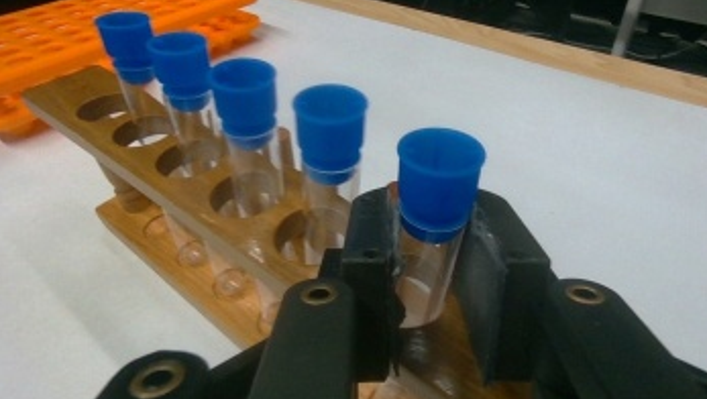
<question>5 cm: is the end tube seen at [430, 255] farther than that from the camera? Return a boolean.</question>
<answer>true</answer>
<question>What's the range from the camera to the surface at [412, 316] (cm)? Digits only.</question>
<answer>8.9</answer>
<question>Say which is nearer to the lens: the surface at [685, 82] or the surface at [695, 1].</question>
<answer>surface at [685, 82]</answer>
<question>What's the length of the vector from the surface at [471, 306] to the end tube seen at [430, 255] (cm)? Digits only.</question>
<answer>1.5</answer>
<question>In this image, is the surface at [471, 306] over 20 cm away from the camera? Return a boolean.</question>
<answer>false</answer>
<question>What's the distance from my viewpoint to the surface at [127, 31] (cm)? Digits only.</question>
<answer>14.1</answer>
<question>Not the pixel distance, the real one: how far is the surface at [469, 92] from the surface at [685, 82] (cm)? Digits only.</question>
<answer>20.6</answer>
